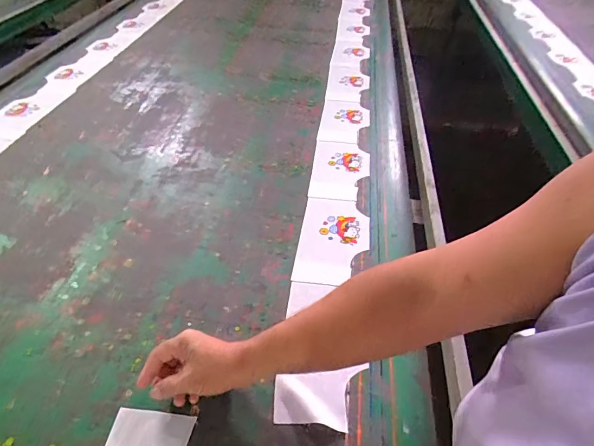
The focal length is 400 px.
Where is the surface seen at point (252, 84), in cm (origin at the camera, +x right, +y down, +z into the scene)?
(-13.8, -42.7, 123.3)

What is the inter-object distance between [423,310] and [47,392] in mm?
515

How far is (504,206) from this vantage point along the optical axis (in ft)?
4.001

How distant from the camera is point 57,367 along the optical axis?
0.578 meters

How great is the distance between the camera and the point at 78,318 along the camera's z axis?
0.640 metres

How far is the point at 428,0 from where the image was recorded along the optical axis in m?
2.393

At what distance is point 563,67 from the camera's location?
134.7cm

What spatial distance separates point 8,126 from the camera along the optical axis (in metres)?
1.042

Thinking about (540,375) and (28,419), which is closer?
(540,375)

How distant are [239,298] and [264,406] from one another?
0.601 ft

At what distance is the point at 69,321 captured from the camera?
63.6cm

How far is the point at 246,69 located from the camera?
131.4 cm

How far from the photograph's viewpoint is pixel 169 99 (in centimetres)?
115.9

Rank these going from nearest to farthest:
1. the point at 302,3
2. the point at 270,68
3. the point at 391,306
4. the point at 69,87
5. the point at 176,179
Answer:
the point at 391,306, the point at 176,179, the point at 69,87, the point at 270,68, the point at 302,3

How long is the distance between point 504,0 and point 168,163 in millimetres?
1788

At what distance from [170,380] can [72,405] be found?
0.509 feet

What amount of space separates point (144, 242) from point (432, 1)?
2.432 metres

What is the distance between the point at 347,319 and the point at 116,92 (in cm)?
106.8

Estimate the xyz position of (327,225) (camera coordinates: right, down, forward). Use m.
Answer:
(0.061, 0.005, 0.808)

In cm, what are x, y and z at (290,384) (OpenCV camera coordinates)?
(-0.9, 22.7, 55.8)

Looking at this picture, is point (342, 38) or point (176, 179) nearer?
point (176, 179)

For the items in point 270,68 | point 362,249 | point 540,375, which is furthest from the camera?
point 270,68

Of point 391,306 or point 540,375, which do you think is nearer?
point 540,375
